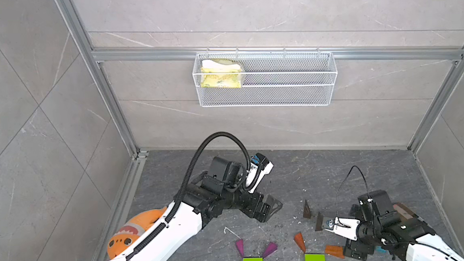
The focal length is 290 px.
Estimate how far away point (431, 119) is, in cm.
112.0
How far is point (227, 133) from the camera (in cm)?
63.7
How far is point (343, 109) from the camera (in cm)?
112.0
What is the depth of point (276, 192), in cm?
109.3
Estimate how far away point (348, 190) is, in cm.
109.9
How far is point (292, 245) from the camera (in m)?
0.96
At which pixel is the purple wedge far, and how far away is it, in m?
(272, 247), 0.932 m
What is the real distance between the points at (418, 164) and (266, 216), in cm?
87.3
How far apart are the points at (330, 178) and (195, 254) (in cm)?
57.2
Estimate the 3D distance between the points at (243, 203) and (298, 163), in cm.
54.8
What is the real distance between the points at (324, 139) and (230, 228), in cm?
55.4
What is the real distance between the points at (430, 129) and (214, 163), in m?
0.96
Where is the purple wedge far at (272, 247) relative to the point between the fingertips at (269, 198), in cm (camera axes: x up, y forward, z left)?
-16.9, 14.0, -1.4
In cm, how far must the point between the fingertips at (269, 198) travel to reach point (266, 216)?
10.3
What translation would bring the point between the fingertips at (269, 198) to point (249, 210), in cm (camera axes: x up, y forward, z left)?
-2.2, -8.8, 5.1
